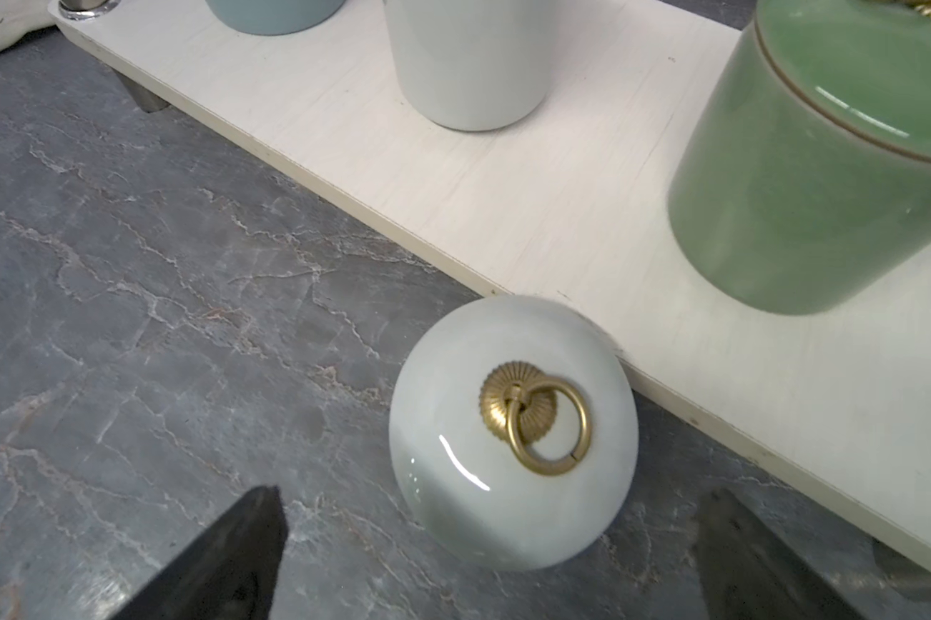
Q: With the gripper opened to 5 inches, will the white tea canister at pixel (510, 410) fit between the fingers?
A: yes
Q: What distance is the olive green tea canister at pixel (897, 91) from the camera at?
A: 4.5 inches
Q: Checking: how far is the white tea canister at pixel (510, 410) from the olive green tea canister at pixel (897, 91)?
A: 4.7 inches
